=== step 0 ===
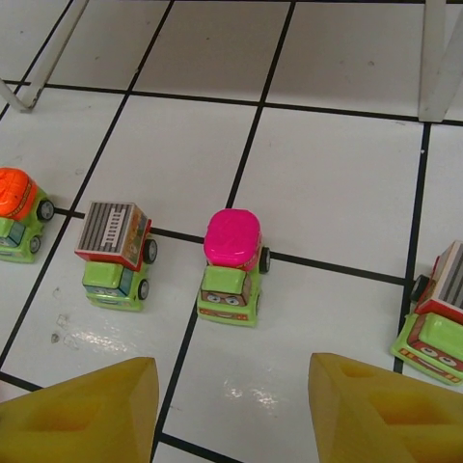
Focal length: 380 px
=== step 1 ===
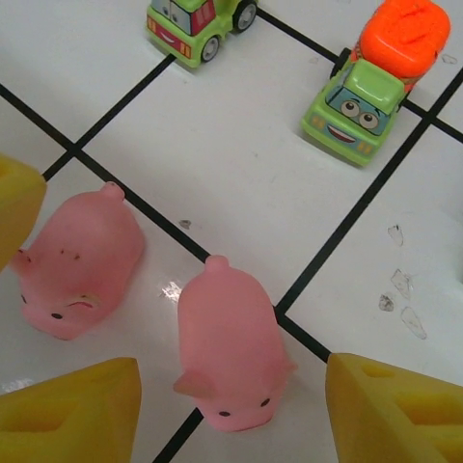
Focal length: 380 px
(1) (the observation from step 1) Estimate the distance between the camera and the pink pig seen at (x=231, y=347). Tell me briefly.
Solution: 102 mm or so.
